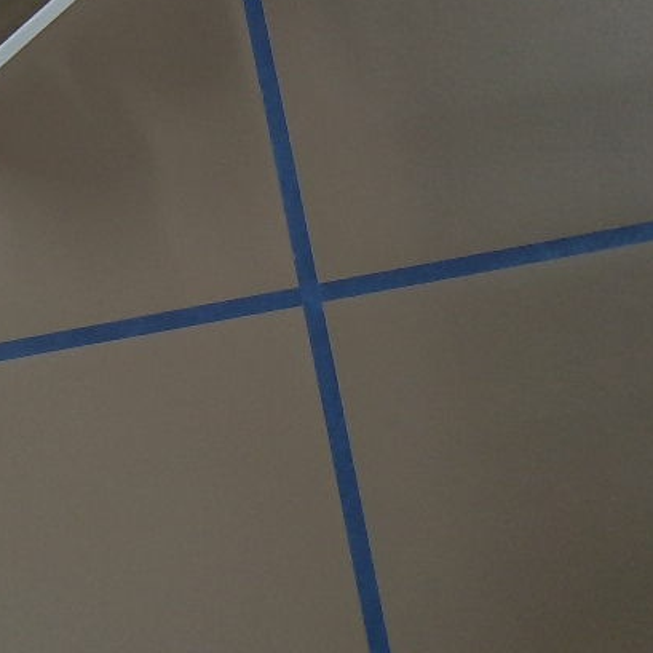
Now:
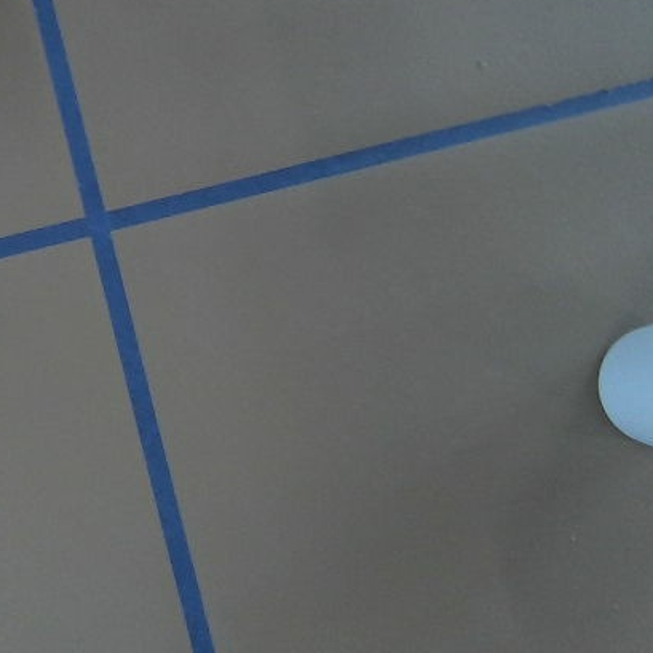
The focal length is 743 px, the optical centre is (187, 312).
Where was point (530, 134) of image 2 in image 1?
out of view
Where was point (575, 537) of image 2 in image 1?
out of view
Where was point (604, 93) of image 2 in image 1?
out of view
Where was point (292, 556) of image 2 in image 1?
out of view
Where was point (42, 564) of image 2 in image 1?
out of view
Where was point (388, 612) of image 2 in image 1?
out of view
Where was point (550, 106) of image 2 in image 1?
out of view
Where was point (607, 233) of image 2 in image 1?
out of view
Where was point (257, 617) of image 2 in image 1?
out of view
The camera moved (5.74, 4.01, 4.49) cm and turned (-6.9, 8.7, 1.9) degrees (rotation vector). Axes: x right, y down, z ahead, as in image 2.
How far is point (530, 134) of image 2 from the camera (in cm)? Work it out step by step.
Match in image 1: out of view, so can't triangulate
Estimated depth ≈ 35.6 cm
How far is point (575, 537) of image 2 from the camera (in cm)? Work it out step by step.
Match in image 1: out of view, so can't triangulate
Estimated depth ≈ 36.2 cm
